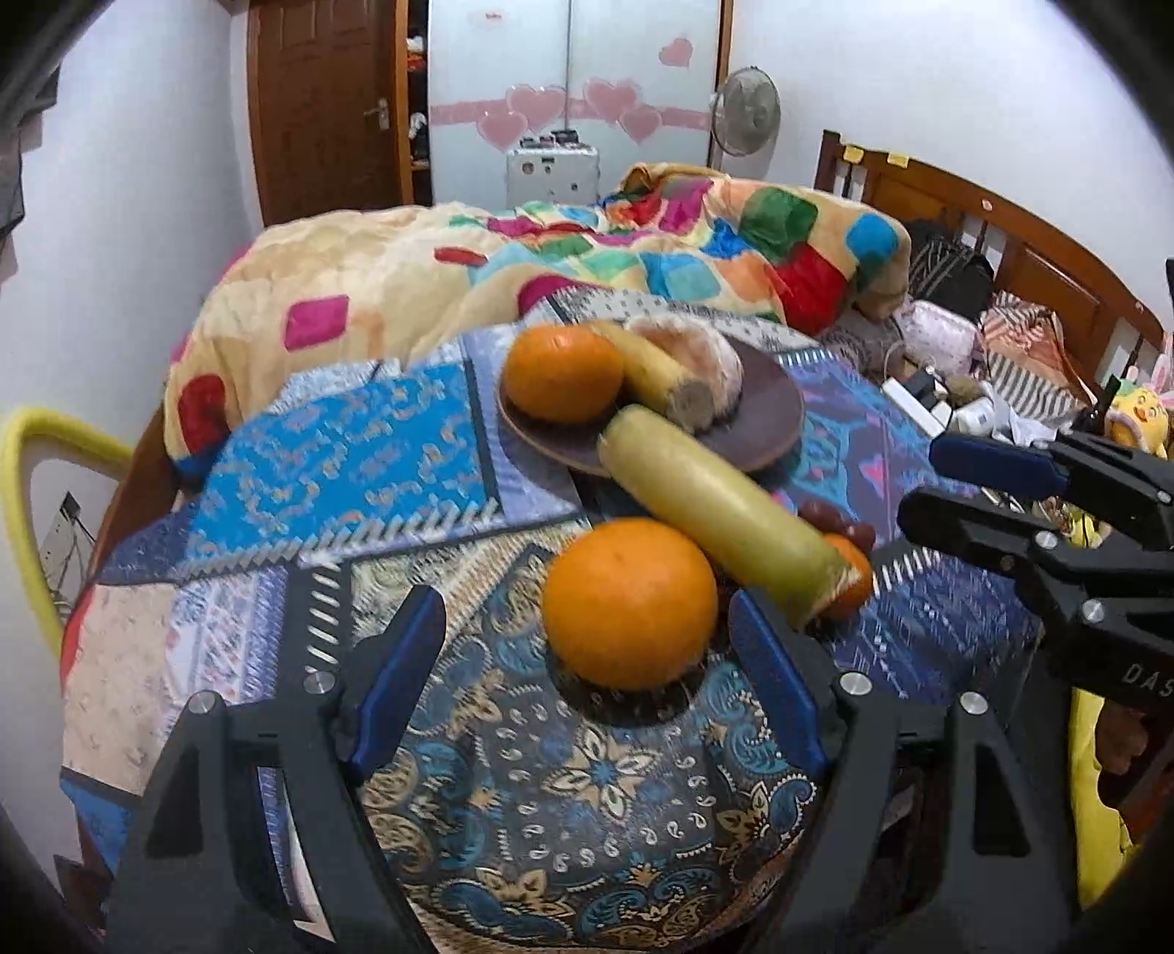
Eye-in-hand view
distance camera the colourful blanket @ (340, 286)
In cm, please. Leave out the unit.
51.3
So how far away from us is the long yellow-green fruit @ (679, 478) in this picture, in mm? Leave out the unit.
166
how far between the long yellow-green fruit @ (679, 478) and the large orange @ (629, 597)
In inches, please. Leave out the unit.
2.0
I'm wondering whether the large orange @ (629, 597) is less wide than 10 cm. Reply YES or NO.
YES
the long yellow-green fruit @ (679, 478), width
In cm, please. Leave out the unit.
3.1
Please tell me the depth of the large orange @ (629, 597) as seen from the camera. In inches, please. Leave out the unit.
5.3
